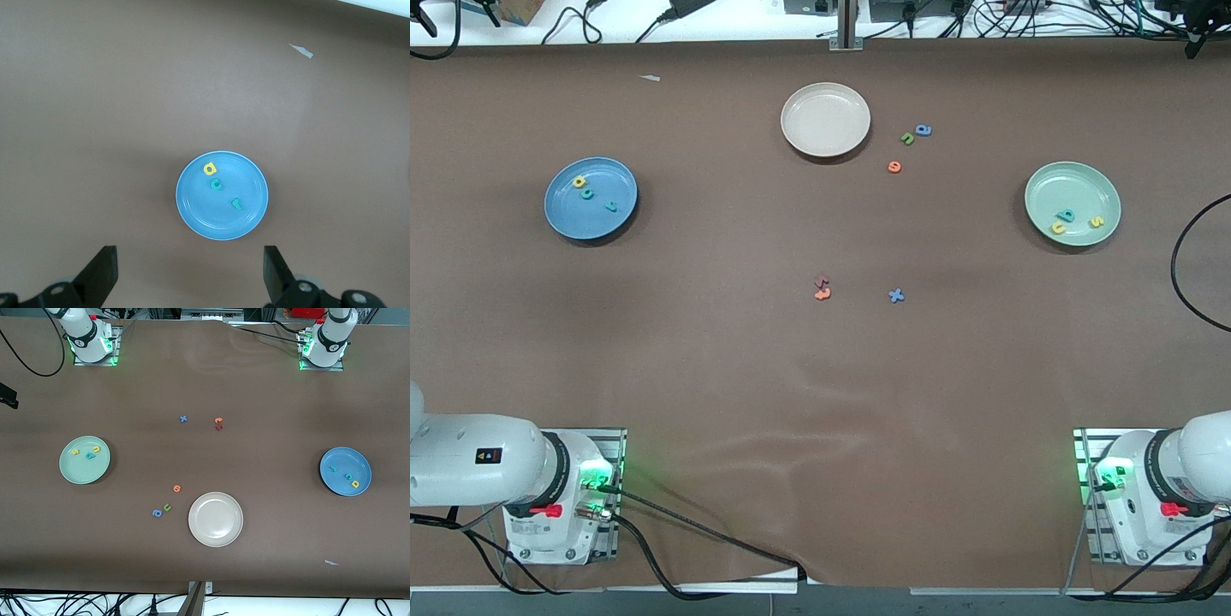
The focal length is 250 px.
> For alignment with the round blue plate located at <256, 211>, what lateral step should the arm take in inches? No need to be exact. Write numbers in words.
five inches to the right
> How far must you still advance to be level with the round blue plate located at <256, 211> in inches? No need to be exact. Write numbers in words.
fifteen inches
